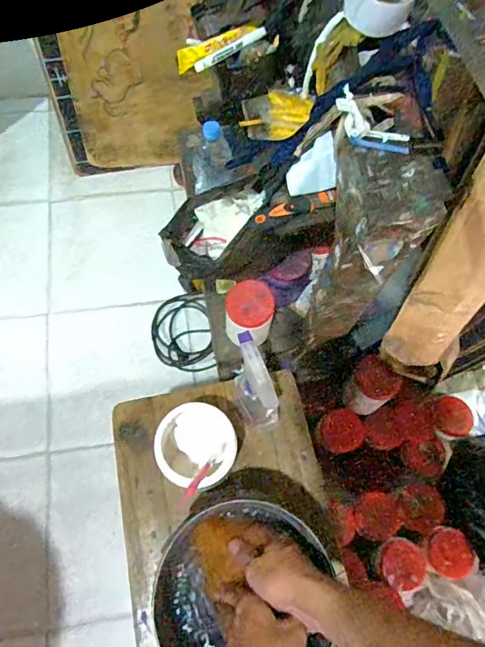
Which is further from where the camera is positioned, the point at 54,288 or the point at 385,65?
the point at 54,288

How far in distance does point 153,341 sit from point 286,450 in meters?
0.734

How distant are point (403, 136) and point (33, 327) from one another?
4.168 ft

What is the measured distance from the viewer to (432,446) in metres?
1.106

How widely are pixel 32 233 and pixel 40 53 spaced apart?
622mm

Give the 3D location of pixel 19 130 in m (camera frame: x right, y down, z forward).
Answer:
(-0.785, -0.679, 1.637)

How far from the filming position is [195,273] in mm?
806

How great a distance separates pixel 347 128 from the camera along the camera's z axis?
60.5 centimetres

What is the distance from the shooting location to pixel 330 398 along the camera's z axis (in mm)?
1132

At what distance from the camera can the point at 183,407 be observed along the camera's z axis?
615 millimetres

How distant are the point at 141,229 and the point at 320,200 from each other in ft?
2.777

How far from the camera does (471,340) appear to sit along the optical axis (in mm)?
1087

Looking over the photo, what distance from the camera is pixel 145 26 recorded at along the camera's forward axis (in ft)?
4.388

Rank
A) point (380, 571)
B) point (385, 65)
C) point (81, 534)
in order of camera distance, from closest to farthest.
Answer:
point (385, 65) → point (380, 571) → point (81, 534)

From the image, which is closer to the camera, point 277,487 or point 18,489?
point 277,487

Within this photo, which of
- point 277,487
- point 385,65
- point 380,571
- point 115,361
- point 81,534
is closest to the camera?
point 385,65

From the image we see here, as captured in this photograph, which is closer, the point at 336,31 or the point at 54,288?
the point at 336,31

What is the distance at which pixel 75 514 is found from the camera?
1179 mm

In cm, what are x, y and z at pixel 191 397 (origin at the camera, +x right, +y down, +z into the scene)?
(-8.1, 11.7, 73.5)

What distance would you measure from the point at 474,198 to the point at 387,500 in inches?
27.47

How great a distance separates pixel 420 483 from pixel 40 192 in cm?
161.0

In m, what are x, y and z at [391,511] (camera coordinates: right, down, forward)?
(0.345, 0.434, 1.073)

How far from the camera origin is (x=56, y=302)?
1377 millimetres
